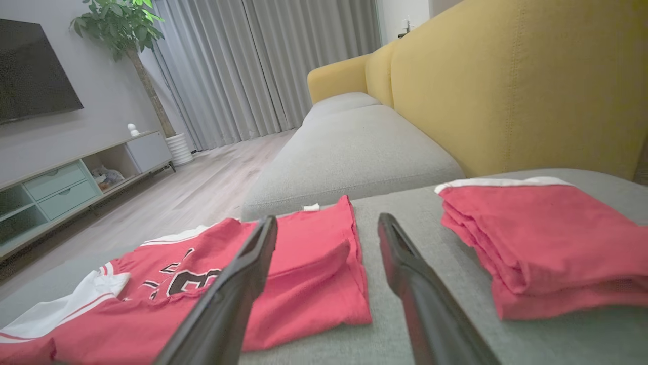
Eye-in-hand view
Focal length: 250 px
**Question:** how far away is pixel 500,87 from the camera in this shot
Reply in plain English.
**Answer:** Maybe 18.0 inches.

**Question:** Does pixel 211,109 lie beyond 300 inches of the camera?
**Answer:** no

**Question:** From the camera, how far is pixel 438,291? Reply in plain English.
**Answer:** 2.7 inches from the camera.

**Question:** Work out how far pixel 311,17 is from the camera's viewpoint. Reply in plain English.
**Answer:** Estimated at 118.9 inches.

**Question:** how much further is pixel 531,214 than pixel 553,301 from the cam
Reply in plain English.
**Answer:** Approximately 2.5 inches.

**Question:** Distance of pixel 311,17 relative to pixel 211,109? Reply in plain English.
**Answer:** They're about 70.7 inches apart.

